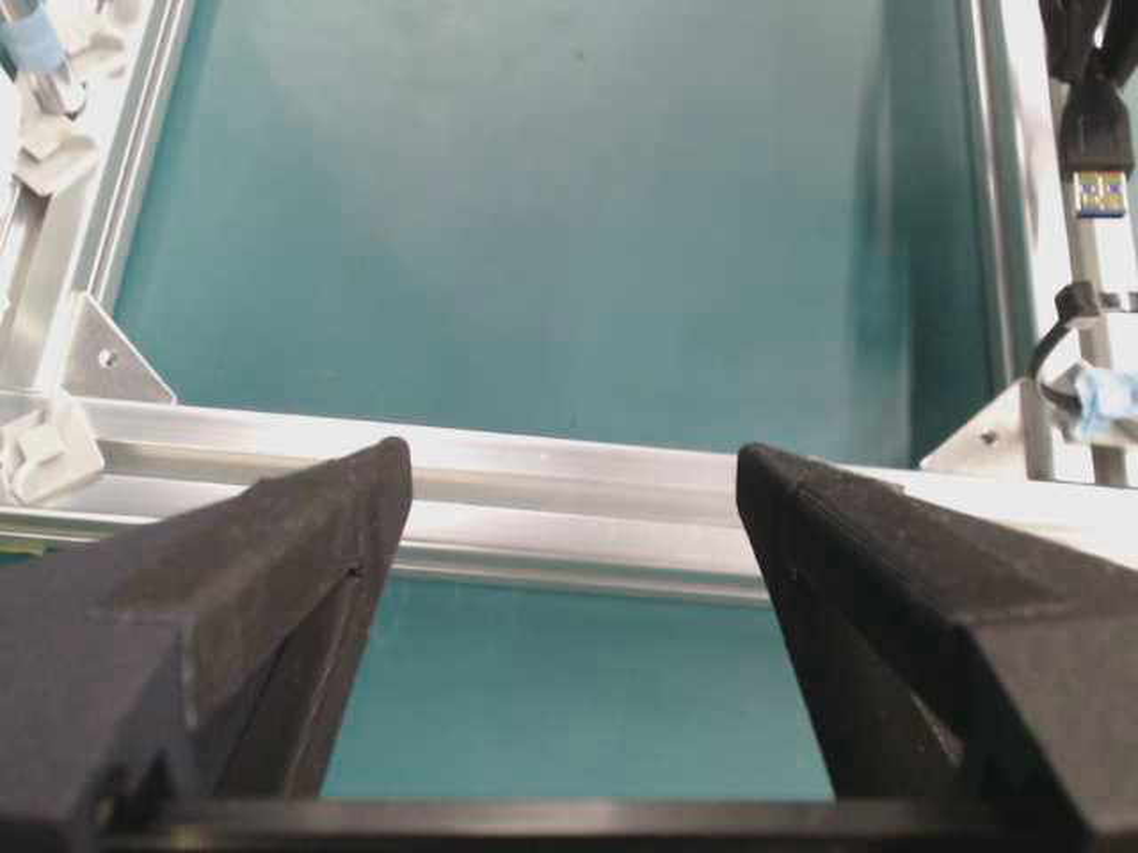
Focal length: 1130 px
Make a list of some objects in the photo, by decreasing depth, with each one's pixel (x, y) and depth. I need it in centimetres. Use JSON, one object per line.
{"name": "black USB connector", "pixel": [1096, 134], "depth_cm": 28.5}
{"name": "silver metal corner bracket", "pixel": [100, 361], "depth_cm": 27.1}
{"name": "silver aluminum frame", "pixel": [512, 510], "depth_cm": 26.1}
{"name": "black cable tie", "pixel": [1078, 306], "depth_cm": 22.1}

